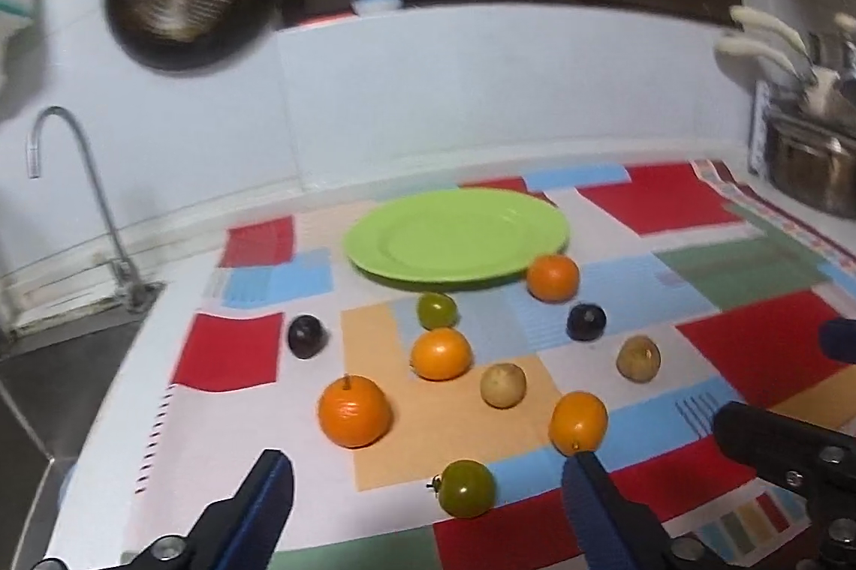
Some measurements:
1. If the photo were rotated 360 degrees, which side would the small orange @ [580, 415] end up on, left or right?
Right.
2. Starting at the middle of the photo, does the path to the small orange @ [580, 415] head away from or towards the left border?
Away from.
